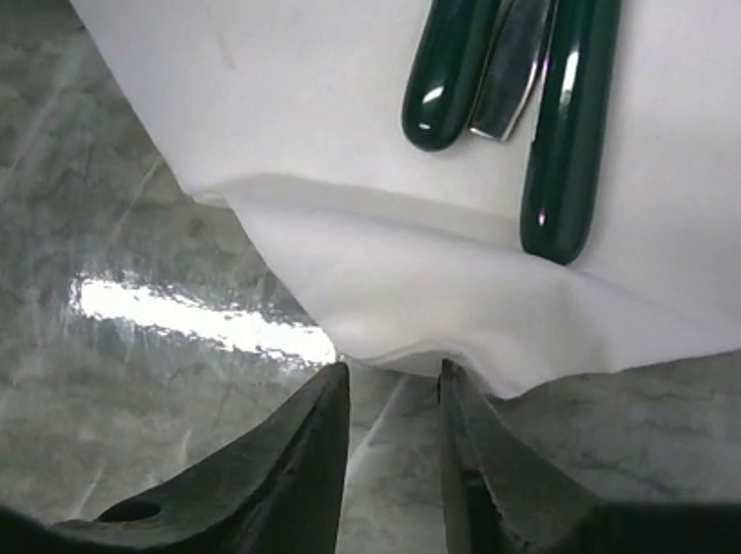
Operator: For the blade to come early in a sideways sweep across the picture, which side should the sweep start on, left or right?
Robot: Right
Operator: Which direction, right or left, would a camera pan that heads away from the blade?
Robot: Left
